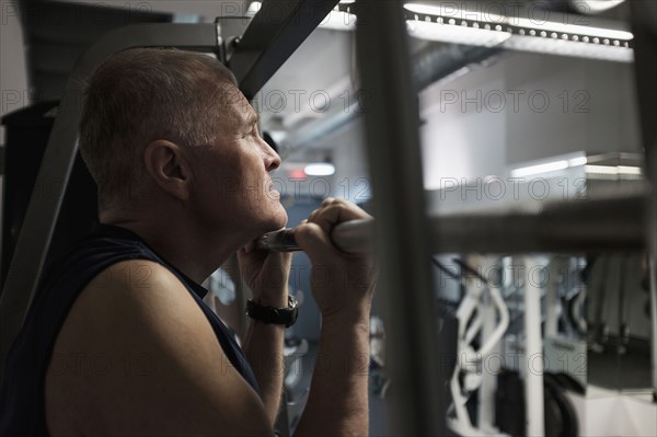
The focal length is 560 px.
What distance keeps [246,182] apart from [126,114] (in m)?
0.21

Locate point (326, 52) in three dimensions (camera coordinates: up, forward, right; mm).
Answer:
(1585, 5363, -16)

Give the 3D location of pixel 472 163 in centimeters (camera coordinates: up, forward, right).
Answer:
(67, 689, 176)

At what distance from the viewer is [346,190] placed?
1.36 m

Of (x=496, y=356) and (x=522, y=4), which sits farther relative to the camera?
(x=496, y=356)

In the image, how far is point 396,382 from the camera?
1.35 feet

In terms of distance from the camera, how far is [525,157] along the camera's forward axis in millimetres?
6250

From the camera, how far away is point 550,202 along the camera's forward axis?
1.11 feet

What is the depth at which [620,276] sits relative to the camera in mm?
3672

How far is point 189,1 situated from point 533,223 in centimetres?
173

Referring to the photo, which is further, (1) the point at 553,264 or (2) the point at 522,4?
(1) the point at 553,264

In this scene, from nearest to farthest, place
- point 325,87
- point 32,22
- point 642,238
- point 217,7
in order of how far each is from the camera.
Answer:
point 642,238 < point 217,7 < point 32,22 < point 325,87

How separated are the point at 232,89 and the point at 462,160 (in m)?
6.46

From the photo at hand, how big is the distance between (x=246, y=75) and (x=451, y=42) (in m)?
2.08

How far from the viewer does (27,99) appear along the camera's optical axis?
2334 millimetres

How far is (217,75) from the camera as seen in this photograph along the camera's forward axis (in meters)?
0.93

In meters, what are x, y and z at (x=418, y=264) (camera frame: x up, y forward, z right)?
(-0.03, 0.41, 0.07)

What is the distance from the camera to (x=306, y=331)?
441 centimetres

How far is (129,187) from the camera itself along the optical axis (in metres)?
0.89

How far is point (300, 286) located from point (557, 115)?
371cm

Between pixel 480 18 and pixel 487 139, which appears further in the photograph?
pixel 487 139

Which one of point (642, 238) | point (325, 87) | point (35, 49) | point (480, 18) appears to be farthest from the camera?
point (325, 87)

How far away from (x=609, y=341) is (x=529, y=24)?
322 centimetres
